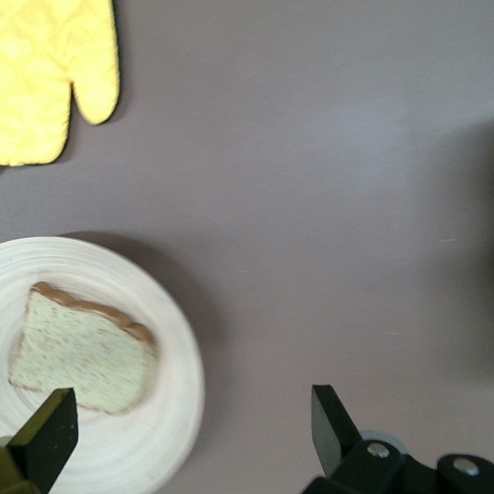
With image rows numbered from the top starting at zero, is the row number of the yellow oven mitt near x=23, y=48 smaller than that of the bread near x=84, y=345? yes
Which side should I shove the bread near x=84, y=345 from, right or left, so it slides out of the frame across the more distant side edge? left
